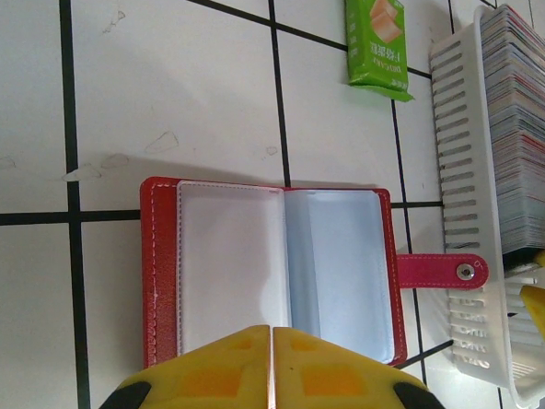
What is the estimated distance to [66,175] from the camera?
0.129m

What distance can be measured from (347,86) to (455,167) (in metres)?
0.103

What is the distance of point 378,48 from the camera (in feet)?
0.739

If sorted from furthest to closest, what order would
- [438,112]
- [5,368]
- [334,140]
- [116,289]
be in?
[438,112] → [334,140] → [116,289] → [5,368]

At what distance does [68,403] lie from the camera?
0.120 m

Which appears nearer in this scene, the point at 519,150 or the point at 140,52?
the point at 140,52

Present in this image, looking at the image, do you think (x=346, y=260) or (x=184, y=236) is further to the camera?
(x=346, y=260)

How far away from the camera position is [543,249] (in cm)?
23.3

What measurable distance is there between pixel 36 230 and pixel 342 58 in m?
0.190

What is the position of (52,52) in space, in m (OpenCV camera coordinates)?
(-0.080, -0.055, 0.131)

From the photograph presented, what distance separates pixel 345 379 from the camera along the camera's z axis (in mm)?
70

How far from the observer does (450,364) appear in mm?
256

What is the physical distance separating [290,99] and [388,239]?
0.100 m

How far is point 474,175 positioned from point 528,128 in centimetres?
4.5

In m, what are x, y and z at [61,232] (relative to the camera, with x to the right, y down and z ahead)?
(-0.074, 0.010, 0.125)

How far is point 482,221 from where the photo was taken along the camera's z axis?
23.9cm

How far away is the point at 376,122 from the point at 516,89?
0.093m

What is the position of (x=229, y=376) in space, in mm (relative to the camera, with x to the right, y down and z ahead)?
(-8, 34, 70)

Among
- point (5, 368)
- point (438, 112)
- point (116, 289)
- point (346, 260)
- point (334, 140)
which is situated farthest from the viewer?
point (438, 112)

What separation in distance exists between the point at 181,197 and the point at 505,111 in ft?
0.716

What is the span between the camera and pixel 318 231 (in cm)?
18.1

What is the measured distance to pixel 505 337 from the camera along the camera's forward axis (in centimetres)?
22.2

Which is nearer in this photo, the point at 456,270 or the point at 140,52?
the point at 140,52
